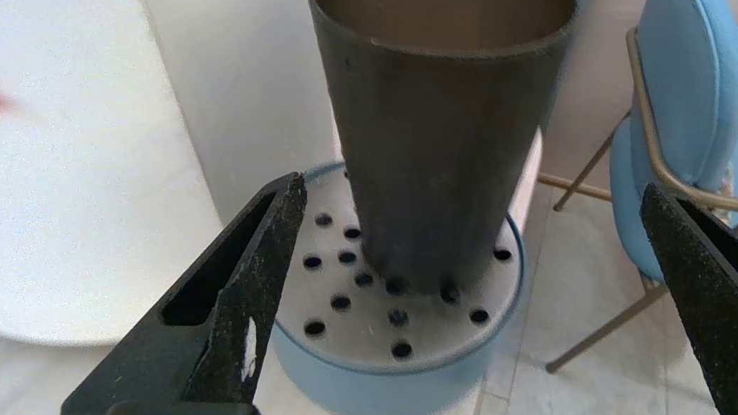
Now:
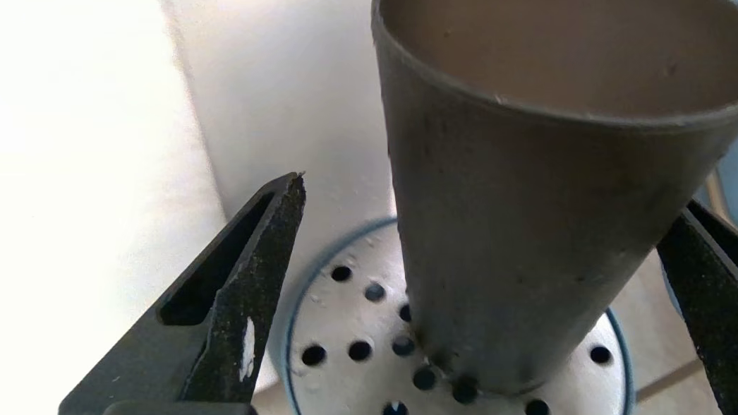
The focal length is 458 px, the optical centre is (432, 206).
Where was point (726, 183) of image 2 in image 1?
[662, 134]
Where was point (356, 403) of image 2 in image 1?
[310, 298]
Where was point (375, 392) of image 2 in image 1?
[325, 290]
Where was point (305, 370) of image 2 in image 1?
hidden
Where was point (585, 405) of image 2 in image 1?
[487, 290]
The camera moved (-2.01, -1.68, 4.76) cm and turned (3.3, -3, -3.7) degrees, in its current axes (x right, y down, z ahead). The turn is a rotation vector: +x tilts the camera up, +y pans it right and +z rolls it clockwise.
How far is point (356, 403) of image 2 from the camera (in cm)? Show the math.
In image 1: (310, 298)
Lens distortion: small
With the camera's turn undone = (310, 298) rotated by (-3.3, 3, 3.7) degrees = (327, 317)
Disparity in y = 317 - 403 = -86 px
Pixels from centre = 317 - 206 = 111 px
Depth = (focal length * move down - pixels from centre * move ahead) / disparity = (458 * (-1.68) - 111 * 4.76) / (-86) = (-769.44 - 528.36) / (-86) = -1297.8 / (-86) = 15.1 cm
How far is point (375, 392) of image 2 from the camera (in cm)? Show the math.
In image 1: (325, 290)
Lens distortion: small
With the camera's turn undone = (325, 290) rotated by (-3.3, 3, 3.7) degrees = (343, 310)
Disparity in y = 310 - 392 = -82 px
Pixels from centre = 310 - 206 = 104 px
Depth = (focal length * move down - pixels from centre * move ahead) / disparity = (458 * (-1.68) - 104 * 4.76) / (-82) = (-769.44 - 495.04) / (-82) = -1264.48 / (-82) = 15.4 cm
